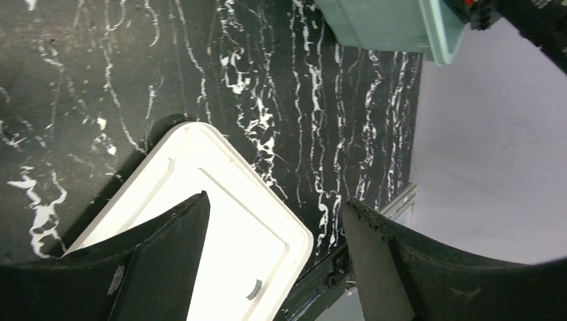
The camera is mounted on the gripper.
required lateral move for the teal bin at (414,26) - Right
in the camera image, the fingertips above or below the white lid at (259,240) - Above
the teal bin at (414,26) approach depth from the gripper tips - 0.207m
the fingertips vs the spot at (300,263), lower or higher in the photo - Higher
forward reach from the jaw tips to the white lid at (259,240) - 0.079m
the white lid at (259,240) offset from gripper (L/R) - Left: 0.022m
